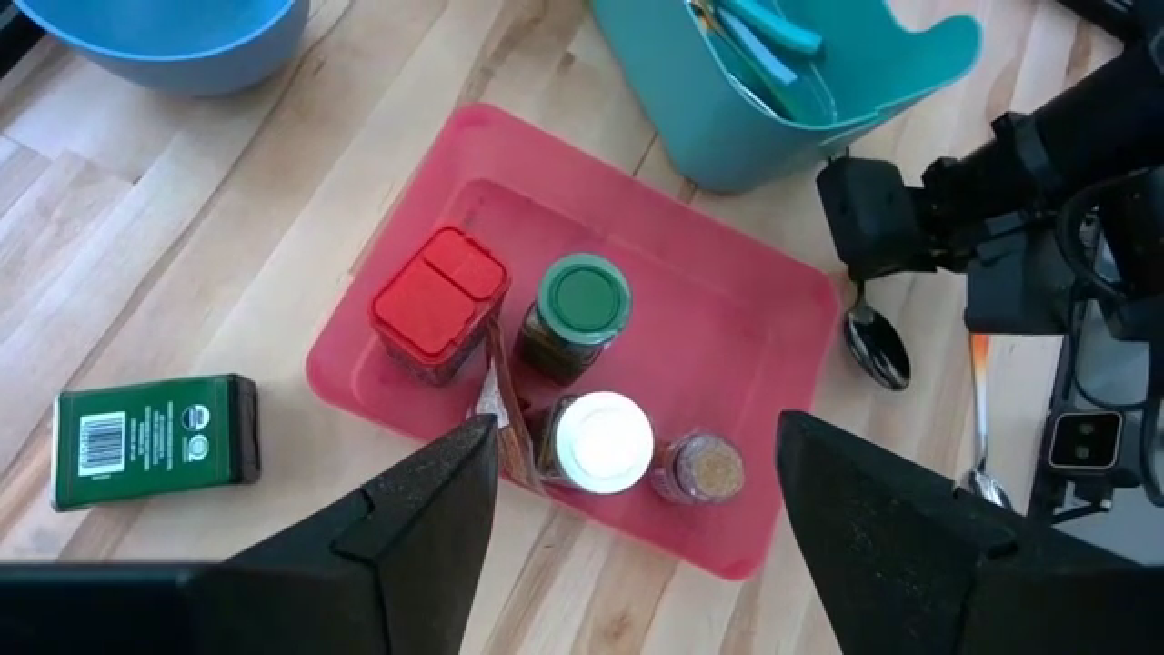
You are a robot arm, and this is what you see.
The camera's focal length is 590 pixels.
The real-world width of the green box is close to 2.2 inches.
